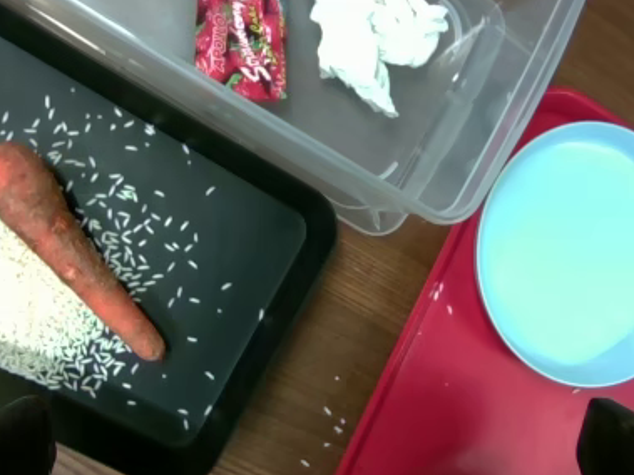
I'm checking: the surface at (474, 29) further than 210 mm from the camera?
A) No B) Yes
B

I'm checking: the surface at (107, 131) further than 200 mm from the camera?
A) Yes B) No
A

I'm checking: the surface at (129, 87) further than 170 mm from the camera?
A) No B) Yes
B

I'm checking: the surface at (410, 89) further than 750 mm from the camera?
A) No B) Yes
A

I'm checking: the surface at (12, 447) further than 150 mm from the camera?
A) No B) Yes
A

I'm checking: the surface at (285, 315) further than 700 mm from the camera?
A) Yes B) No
B

